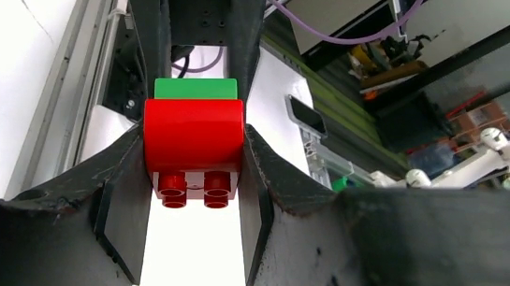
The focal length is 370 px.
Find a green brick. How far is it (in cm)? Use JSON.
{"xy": [167, 88], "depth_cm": 14.1}
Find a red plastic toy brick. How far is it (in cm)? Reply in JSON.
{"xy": [193, 136], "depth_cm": 12.1}
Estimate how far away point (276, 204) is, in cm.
6.8
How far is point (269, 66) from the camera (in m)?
0.945
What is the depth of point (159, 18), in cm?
16.6
